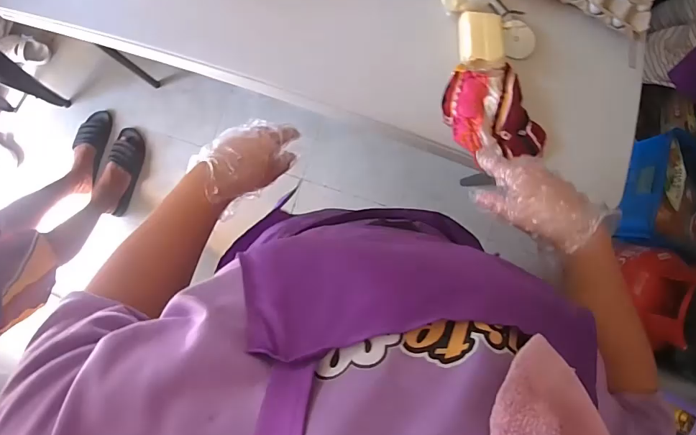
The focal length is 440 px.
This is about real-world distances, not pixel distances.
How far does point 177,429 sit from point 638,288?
1186mm

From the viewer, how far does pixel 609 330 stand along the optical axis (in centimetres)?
35.6

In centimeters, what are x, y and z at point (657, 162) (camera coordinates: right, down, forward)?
(98.4, -15.4, 114.2)

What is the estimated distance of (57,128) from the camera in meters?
1.289

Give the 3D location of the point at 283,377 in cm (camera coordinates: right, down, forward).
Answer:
(-2.8, 7.1, 18.6)

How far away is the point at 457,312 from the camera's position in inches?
8.34

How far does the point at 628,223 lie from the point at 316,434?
149.6 cm

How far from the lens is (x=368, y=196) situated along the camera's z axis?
1316mm

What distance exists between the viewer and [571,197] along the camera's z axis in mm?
392

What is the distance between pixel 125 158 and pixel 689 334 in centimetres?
173.7

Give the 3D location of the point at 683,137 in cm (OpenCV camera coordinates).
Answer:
(113.7, -24.2, 115.4)

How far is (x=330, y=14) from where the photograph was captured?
0.612 m

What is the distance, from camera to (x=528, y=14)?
599mm

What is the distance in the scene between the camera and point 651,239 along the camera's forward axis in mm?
1207

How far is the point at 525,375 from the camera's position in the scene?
0.168 m
